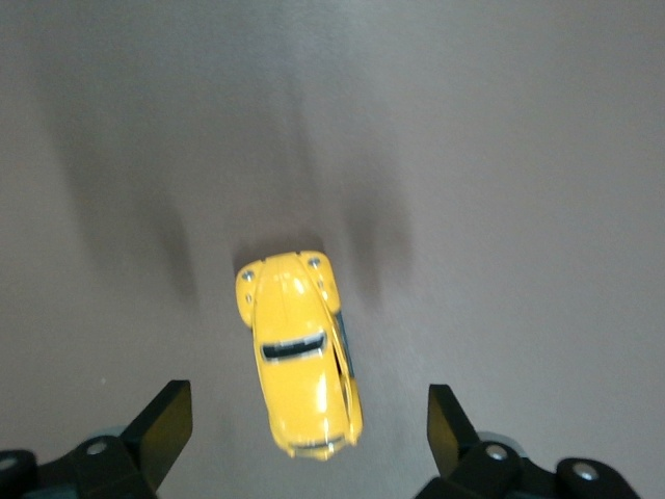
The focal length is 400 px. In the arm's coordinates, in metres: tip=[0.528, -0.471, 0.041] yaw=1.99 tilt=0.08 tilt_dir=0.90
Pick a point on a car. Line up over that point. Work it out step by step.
Car: pixel (300, 352)
Where the gripper would land: (310, 402)
Error right in the picture ≈ -0.002 m
Error up in the picture ≈ 0.022 m
Picture right, in the arm's axes = (cos(yaw), sin(yaw)) = (cos(1.99), sin(1.99)) = (-0.407, 0.913)
Picture up, in the arm's axes = (-sin(yaw), cos(yaw)) = (-0.913, -0.407)
Move = error right × picture right + error up × picture up = -0.002 × (-0.407, 0.913) + 0.022 × (-0.913, -0.407) = (-0.019, -0.011) m
New position = tip + move = (0.528, -0.471) + (-0.019, -0.011) = (0.509, -0.482) m
Length of the move = √((-0.019)² + (-0.011)²) = 0.022 m
Already lined up (within 0.02 m)? 0.022 ≥ 0.02, so no
